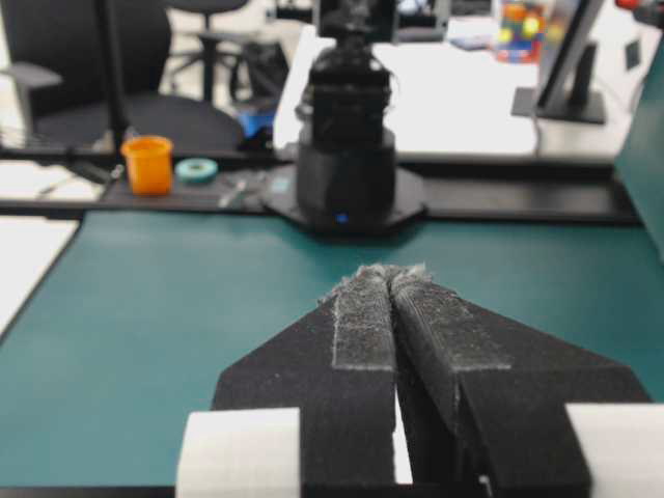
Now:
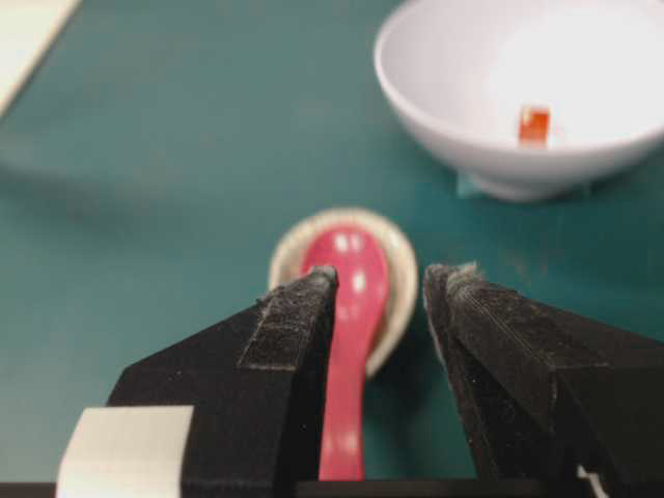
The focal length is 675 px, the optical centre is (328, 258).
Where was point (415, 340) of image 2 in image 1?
out of view
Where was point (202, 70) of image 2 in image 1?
[118, 401]
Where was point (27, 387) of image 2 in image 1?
out of view
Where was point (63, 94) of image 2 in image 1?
out of view
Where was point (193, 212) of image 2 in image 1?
out of view
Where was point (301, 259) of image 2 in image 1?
out of view
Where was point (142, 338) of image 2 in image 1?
out of view
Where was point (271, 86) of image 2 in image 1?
[176, 424]
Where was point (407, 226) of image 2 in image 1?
out of view
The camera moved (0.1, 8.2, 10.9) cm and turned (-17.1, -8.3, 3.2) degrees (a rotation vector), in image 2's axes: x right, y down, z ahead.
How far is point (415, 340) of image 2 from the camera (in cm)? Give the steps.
In image 1: out of view, so can't triangulate
Depth: about 28.8 cm
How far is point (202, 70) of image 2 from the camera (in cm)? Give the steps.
In image 1: (118, 401)
Lens distortion: small
With the camera's turn undone = (118, 401) rotated by (17.1, 8.3, -3.2) degrees = (227, 204)
Disparity in y = 204 - 70 = 134 px
Pixels from centre = 204 - 258 = -54 px
Depth = (focal length * move down - pixels from centre * move ahead) / disparity = (675 * 8.2 - (-54) * 10.9) / 134 = (5535 - (-588.6)) / 134 = 6123.6 / 134 = 45.7 cm
